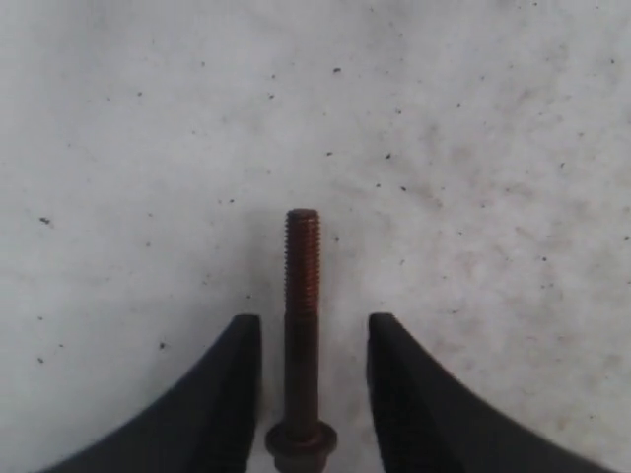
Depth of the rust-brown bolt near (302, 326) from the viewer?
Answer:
0.13 meters
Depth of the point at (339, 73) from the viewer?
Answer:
0.14 meters
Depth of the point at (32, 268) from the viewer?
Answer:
0.13 meters
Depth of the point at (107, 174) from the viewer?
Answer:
0.13 meters
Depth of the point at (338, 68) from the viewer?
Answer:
0.14 meters
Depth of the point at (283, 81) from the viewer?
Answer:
0.14 meters
